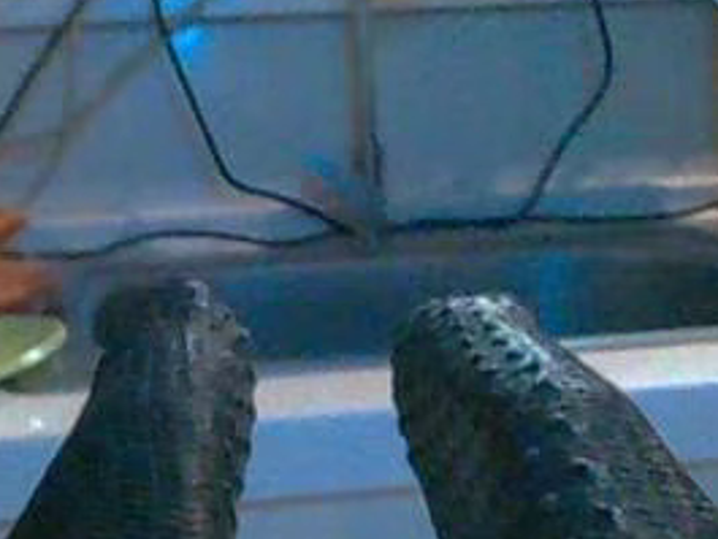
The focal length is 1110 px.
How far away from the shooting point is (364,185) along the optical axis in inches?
36.25

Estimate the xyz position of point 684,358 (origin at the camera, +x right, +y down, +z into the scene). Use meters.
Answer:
(0.136, 0.038, 0.481)

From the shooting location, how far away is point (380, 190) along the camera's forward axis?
0.933 m

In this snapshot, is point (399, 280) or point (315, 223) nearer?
point (399, 280)

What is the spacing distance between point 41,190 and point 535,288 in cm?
41.1

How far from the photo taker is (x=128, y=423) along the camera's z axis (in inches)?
3.02

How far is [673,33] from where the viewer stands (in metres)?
0.964

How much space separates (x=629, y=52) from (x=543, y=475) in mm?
936

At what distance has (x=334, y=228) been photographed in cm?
93.3

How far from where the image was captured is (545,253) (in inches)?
32.41

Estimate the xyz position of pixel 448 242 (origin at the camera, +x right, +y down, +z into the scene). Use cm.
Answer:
(6.7, -2.1, 85.9)

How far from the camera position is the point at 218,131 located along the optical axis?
91.9cm

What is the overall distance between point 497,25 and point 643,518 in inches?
35.45

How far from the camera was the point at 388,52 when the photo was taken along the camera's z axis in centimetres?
92.5

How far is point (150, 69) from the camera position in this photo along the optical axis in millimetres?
899

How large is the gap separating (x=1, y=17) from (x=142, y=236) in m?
0.212

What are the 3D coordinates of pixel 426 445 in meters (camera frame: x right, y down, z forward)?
(0.006, 0.015, 0.098)

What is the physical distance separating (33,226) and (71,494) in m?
0.872

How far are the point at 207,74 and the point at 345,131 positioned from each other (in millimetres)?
126
